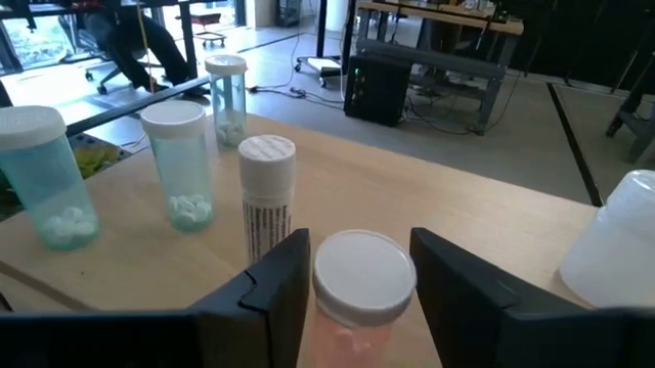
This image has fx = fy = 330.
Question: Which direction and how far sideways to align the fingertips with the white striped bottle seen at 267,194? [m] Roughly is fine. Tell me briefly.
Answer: 0.03 meters to the left, approximately.

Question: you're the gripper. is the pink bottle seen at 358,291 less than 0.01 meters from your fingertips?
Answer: no

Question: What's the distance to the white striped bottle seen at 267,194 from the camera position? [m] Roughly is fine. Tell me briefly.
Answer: Close to 0.11 meters.

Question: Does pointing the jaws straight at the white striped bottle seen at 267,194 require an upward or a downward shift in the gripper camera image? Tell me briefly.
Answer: Up, as the camera sees it.

